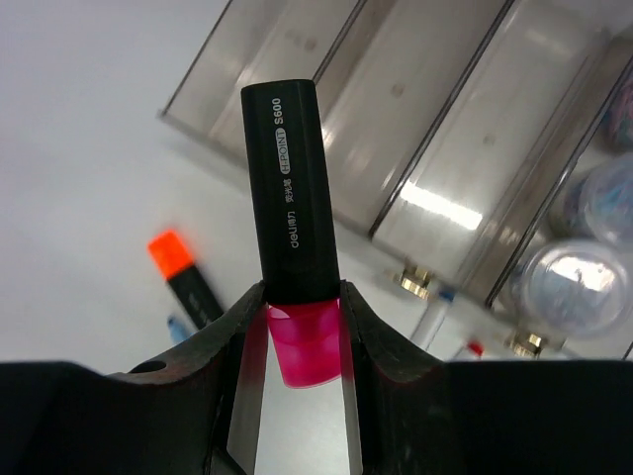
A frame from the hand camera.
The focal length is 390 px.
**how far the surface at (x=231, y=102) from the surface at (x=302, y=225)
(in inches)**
8.4

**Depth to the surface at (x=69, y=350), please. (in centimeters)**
31.7

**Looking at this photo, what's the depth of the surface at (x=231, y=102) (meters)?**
0.311

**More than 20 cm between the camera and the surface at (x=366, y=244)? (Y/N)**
Y

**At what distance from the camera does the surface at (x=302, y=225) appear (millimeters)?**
135

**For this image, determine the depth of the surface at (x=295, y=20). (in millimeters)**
309

